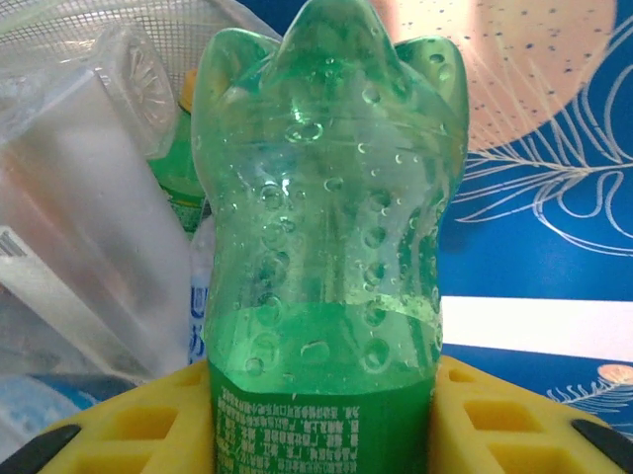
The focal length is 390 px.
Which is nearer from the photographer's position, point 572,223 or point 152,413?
point 152,413

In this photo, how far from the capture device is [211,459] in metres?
0.074

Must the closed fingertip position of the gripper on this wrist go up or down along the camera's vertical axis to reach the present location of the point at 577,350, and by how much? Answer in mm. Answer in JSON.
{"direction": "down", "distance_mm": 109}

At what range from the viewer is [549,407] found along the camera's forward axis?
70 millimetres

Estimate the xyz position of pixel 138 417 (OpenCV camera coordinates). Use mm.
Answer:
(-33, 33, 71)

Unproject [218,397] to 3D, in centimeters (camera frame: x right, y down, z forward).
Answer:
(-1.8, 2.9, 6.9)

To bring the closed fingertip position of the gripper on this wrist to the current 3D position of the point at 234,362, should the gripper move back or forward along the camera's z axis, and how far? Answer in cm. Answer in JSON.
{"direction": "back", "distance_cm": 2.7}

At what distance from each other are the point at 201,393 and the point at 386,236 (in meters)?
0.048

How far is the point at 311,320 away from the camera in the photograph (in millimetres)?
66

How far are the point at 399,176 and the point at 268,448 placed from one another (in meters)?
0.052

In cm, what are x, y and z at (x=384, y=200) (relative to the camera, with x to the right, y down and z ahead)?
(1.2, -0.7, 7.2)

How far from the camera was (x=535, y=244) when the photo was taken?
1.269 feet

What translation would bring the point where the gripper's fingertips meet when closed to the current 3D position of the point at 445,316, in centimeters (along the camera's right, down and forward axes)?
(17.8, 7.7, 45.0)

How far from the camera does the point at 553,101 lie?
280 millimetres

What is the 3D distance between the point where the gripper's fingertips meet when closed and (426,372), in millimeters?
32

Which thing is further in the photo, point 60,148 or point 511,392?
point 60,148

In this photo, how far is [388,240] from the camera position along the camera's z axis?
7.2cm

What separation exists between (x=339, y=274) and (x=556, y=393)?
671 mm

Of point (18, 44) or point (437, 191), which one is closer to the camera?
point (437, 191)

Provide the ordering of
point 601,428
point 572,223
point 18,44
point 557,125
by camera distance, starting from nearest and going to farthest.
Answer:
point 601,428, point 18,44, point 557,125, point 572,223

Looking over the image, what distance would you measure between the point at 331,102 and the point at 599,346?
542mm

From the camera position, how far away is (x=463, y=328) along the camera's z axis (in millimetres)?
548

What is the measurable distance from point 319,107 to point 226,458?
0.211 feet

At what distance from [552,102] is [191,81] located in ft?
0.823

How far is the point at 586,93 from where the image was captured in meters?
0.268

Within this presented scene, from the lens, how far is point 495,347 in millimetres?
553

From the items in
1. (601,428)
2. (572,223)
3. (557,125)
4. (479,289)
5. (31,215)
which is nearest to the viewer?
(601,428)
